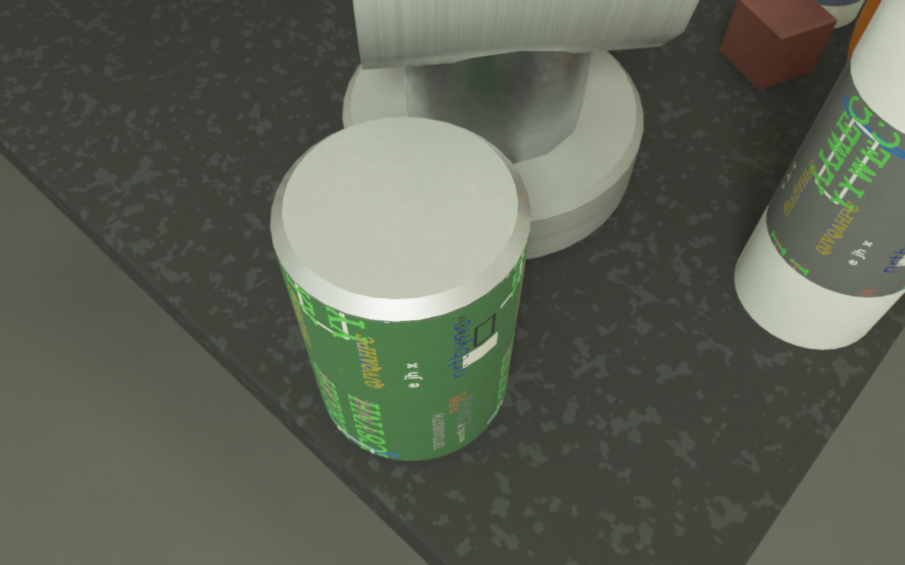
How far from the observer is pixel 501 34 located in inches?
9.99

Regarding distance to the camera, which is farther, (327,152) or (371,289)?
(327,152)

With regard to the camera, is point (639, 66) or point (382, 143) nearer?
point (382, 143)

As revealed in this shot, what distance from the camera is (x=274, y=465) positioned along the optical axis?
1.18 metres

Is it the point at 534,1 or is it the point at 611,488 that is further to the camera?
the point at 611,488

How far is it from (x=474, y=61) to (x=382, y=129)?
2.61 inches

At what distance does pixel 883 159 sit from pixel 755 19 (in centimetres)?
17.8

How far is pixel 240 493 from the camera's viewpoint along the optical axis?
1.15 meters

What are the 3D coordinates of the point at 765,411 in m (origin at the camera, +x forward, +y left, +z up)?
(0.297, -0.123, -0.051)

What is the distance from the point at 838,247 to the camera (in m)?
0.26

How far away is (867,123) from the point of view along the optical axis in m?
0.23

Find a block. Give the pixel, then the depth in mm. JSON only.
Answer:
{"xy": [776, 39], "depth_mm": 372}

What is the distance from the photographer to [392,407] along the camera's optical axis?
24.1cm

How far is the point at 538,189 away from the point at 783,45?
162 mm

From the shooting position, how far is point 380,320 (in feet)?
0.64

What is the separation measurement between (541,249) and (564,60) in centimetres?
8.2

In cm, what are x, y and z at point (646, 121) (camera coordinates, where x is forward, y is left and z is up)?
(38.4, -9.8, 8.2)

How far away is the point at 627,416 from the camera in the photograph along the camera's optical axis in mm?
296
